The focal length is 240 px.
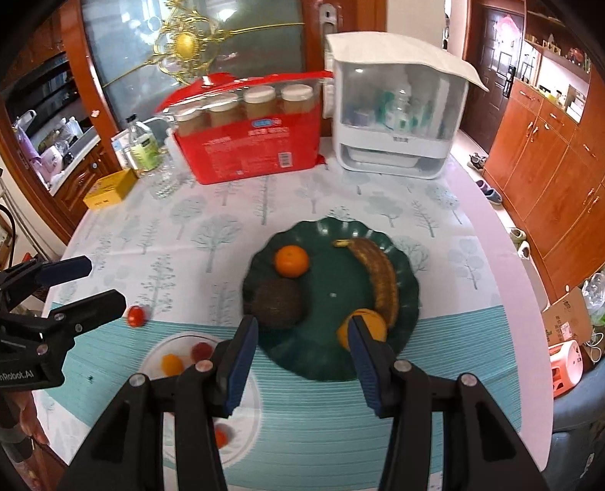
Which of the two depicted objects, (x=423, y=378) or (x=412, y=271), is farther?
(x=412, y=271)

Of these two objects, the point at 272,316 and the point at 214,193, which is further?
the point at 214,193

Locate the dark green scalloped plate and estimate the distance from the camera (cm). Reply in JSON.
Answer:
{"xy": [332, 298], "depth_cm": 31.2}

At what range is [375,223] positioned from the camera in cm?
39.7

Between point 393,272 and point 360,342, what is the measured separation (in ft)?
0.74

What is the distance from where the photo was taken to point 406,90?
33.1cm

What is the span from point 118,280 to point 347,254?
0.43 m

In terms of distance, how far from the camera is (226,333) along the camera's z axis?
0.30 m

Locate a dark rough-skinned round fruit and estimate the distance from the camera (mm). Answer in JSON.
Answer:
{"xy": [276, 302], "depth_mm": 259}

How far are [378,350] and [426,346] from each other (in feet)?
0.79

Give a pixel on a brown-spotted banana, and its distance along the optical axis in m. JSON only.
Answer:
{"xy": [378, 275], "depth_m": 0.297}

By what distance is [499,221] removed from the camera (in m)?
0.39

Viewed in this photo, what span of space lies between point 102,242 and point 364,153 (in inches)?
25.47

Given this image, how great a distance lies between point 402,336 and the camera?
0.25m

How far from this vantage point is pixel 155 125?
486 mm

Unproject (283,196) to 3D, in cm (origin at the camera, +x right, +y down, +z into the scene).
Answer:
(-3.8, -9.7, 45.2)

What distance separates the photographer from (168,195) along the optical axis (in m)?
0.49

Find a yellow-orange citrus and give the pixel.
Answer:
(372, 322)

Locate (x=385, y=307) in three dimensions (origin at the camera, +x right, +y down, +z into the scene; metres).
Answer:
(0.104, 0.076, 0.272)

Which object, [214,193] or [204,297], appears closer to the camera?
[204,297]

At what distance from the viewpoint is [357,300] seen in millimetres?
306
